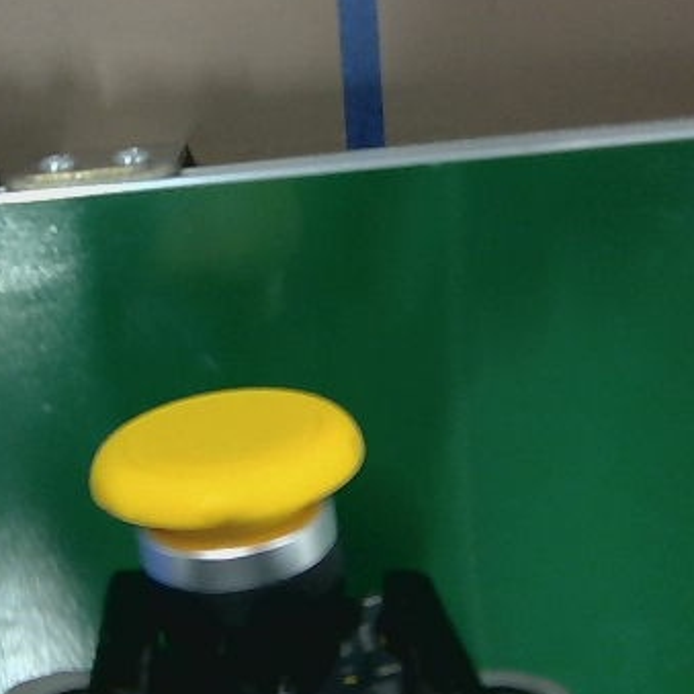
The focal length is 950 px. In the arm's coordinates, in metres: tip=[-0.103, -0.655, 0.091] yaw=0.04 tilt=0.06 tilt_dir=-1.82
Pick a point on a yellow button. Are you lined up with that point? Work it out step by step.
Yellow button: at (220, 467)
Where the gripper would land: (283, 626)
Gap right in the image ≈ -0.010 m
Gap up in the image ≈ 0.032 m
Image right, in the arm's axes = (cos(yaw), sin(yaw)) = (cos(0.04), sin(0.04)) = (0.999, 0.040)
Image up, in the arm's axes = (-sin(yaw), cos(yaw)) = (-0.040, 0.999)
Move = gap right × image right + gap up × image up = -0.010 × (0.999, 0.040) + 0.032 × (-0.040, 0.999) = (-0.011, 0.032) m
Target = tip + move = (-0.103, -0.655) + (-0.011, 0.032) = (-0.114, -0.623) m
Distance to move = √((-0.011)² + 0.032²) = 0.034 m
Lined up (within 0.02 m)? 0.034 ≥ 0.02, so no
